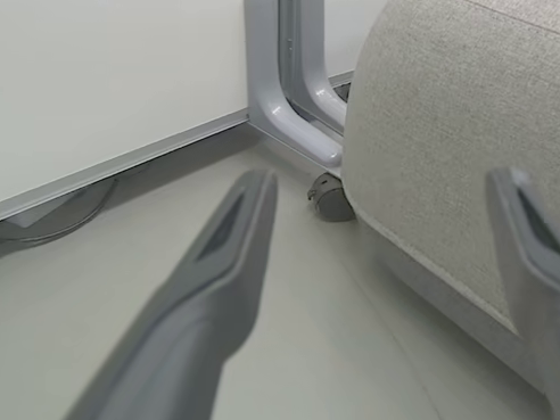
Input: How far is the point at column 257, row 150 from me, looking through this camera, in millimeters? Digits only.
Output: 785
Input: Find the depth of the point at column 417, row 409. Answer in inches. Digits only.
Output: 19.3
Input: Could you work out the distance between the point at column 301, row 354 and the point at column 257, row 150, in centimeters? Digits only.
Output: 33.1
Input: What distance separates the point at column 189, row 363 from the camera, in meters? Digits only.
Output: 0.076
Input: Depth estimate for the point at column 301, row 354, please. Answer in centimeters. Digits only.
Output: 53.9
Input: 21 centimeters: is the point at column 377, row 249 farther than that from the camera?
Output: Yes.
